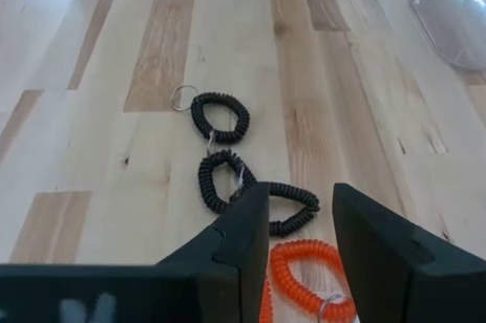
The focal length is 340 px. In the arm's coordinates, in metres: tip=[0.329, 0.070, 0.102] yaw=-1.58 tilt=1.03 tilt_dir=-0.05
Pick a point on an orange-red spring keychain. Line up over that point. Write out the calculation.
Orange-red spring keychain: pixel (299, 250)
Where the gripper would land: (272, 289)
Gap right in the picture ≈ 0.016 m
Gap up in the picture ≈ 0.023 m
Picture right, in the arm's axes = (cos(yaw), sin(yaw)) = (cos(-1.58), sin(-1.58)) = (-0.009, -1.000)
Picture up, in the arm's axes = (-sin(yaw), cos(yaw)) = (1.000, -0.009)
Move = gap right * picture right + gap up * picture up = 0.016 * (-0.009, -1.000) + 0.023 * (1.000, -0.009) = (0.023, -0.016) m
Goal = tip + move = (0.329, 0.070) + (0.023, -0.016) = (0.352, 0.054) m
Distance to move = sqrt(0.023^2 + (-0.016)^2) = 0.028 m
Lined up before the move (within 0.02 m)? 0.028 >= 0.02, so no
